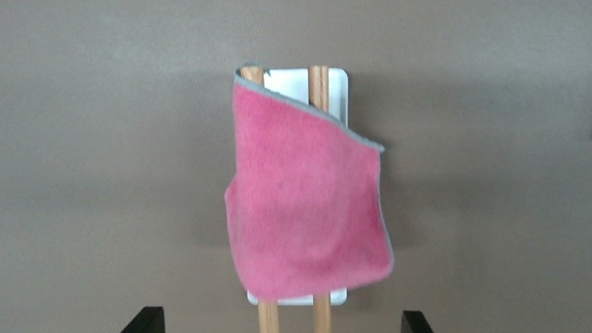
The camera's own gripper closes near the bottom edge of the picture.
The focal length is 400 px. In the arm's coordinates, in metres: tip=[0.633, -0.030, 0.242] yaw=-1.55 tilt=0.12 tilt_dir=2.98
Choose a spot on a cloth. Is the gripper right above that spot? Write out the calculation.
Cloth: pixel (306, 206)
Spot straight below the gripper: (298, 232)
Gap right in the picture: about 0.006 m
Gap up in the picture: about 0.017 m
Picture right, in the arm's axes = (cos(yaw), sin(yaw)) = (cos(-1.55), sin(-1.55)) = (0.021, -1.000)
Picture up, in the arm's axes = (-sin(yaw), cos(yaw)) = (1.000, 0.021)
Move = gap right * picture right + gap up * picture up = 0.006 * (0.021, -1.000) + 0.017 * (1.000, 0.021) = (0.017, -0.006) m
New position = tip + move = (0.633, -0.030) + (0.017, -0.006) = (0.650, -0.036) m
Length of the move = sqrt(0.017^2 + (-0.006)^2) = 0.018 m
Lined up (within 0.02 m)? 0.018 < 0.02, so yes
